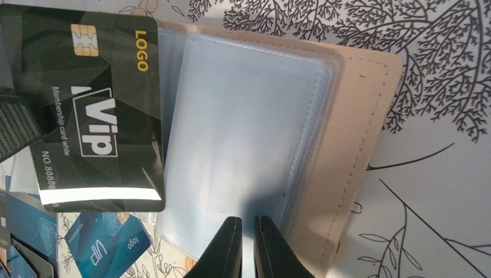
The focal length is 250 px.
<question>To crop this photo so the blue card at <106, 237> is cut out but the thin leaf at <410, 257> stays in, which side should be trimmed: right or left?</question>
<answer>left</answer>
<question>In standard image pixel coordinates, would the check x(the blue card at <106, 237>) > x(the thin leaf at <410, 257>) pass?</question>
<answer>no</answer>
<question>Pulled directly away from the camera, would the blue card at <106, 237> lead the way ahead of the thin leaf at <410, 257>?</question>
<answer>yes</answer>
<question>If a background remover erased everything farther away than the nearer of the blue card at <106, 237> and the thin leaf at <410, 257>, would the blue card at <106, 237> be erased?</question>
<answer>yes</answer>
